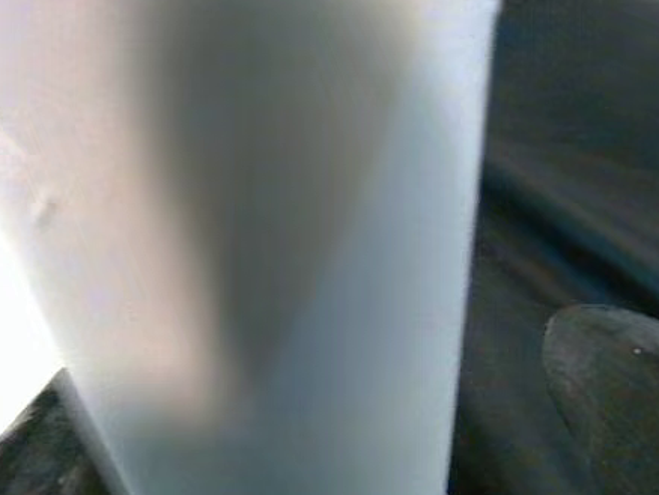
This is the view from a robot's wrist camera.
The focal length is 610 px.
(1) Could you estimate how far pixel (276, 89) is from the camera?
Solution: 6.1 cm
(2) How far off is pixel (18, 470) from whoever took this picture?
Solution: 6.0 cm
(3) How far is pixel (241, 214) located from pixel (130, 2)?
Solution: 2.3 cm
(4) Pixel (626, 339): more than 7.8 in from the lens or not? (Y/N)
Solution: N
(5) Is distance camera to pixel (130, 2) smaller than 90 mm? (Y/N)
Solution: Y
